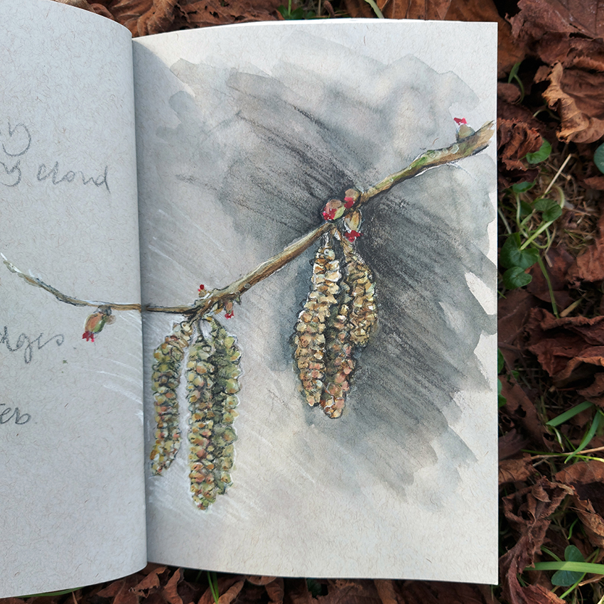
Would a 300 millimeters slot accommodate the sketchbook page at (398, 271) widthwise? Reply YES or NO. YES
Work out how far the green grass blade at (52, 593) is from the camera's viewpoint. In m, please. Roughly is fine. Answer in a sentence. In camera coordinates, the green grass blade at (52, 593) has a depth of 0.24 meters.
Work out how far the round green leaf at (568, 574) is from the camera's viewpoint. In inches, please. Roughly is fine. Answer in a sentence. The depth of the round green leaf at (568, 574) is 9 inches.
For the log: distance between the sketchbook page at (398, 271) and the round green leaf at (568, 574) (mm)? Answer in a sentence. The round green leaf at (568, 574) lies at a distance from the sketchbook page at (398, 271) of about 139 millimeters.
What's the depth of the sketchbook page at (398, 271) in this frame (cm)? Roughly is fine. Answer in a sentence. The camera is separated from the sketchbook page at (398, 271) by 23 centimeters.
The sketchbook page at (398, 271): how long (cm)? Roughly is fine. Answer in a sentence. The span of the sketchbook page at (398, 271) along its longest direction is 21 centimeters.
